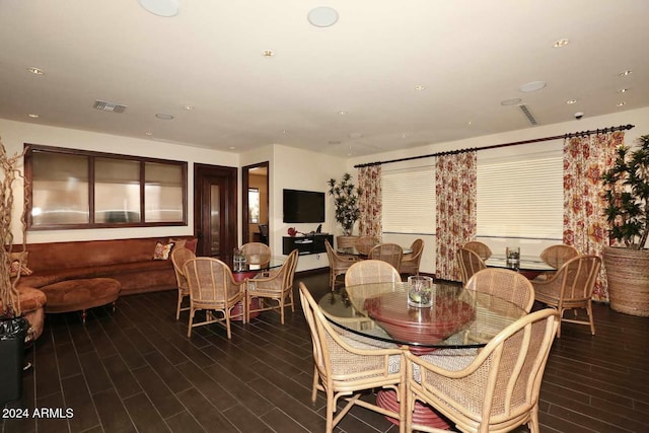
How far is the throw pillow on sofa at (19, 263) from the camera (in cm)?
388.5
